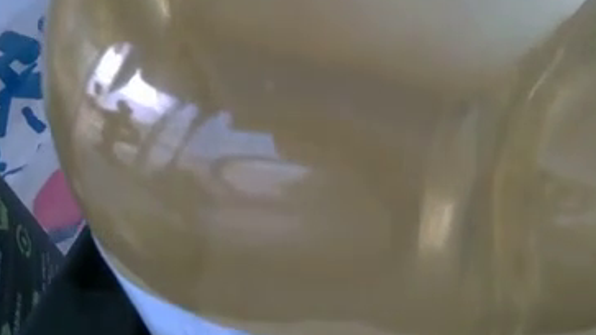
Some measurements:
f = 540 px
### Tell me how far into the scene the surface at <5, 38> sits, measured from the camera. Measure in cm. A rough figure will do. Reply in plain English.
I'd estimate 14 cm.

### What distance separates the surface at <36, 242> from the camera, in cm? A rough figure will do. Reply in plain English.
That's 14 cm.

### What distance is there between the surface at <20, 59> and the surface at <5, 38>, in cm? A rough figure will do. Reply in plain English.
Somewhere around 1 cm.

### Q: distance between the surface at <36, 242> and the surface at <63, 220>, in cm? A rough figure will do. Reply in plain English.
That's roughly 6 cm.

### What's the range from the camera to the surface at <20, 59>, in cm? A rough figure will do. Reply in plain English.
15 cm, roughly.

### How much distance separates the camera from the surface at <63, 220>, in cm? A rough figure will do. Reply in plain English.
Approximately 20 cm.

